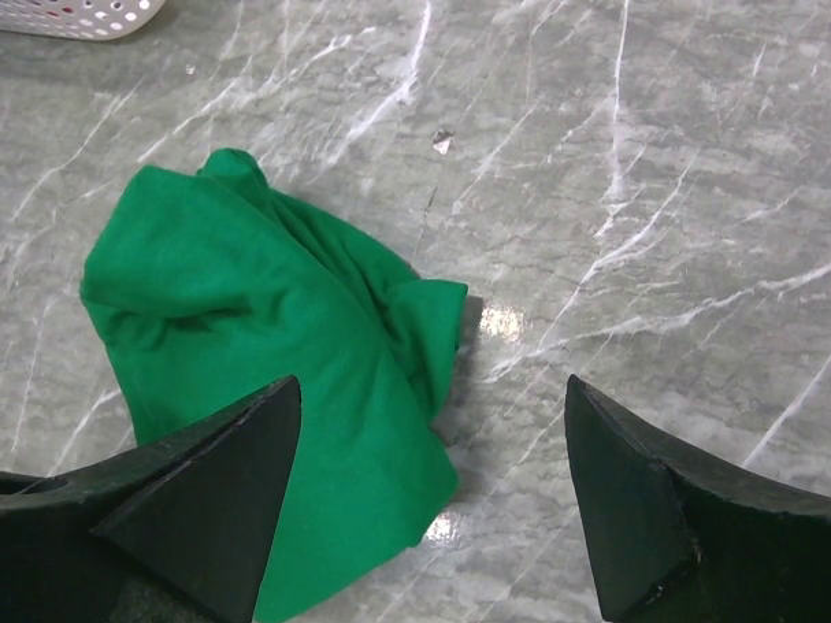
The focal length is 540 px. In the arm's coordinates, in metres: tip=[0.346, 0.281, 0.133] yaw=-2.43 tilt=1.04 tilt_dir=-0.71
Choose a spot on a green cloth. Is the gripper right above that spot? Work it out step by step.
Green cloth: pixel (223, 288)
Where the gripper would land: (501, 398)
Offset right in the image ≈ -0.101 m
Offset up in the image ≈ 0.044 m
Image right, in the arm's axes = (cos(yaw), sin(yaw)) = (cos(-2.43), sin(-2.43)) = (-0.757, -0.653)
Image up, in the arm's axes = (-sin(yaw), cos(yaw)) = (0.653, -0.757)
Move = offset right · image right + offset up · image up = -0.101 · (-0.757, -0.653) + 0.044 · (0.653, -0.757) = (0.105, 0.033) m
Target = tip + move = (0.346, 0.281) + (0.105, 0.033) = (0.451, 0.314) m
Distance to move = √(0.105² + 0.033²) = 0.110 m
Lined up (within 0.02 m)? 0.110 ≥ 0.02, so no
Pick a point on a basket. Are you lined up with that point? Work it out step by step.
Basket: pixel (126, 19)
Where the gripper would land: (501, 398)
Offset right in the image ≈ -0.224 m
Offset up in the image ≈ 0.230 m
Image right, in the arm's axes = (cos(yaw), sin(yaw)) = (cos(-2.43), sin(-2.43)) = (-0.757, -0.653)
Image up, in the arm's axes = (-sin(yaw), cos(yaw)) = (0.653, -0.757)
Move = offset right · image right + offset up · image up = -0.224 · (-0.757, -0.653) + 0.230 · (0.653, -0.757) = (0.320, -0.028) m
Target = tip + move = (0.346, 0.281) + (0.320, -0.028) = (0.666, 0.253) m
Distance to move = √(0.320² + (-0.028)²) = 0.321 m
Lined up (within 0.02 m)? 0.321 ≥ 0.02, so no
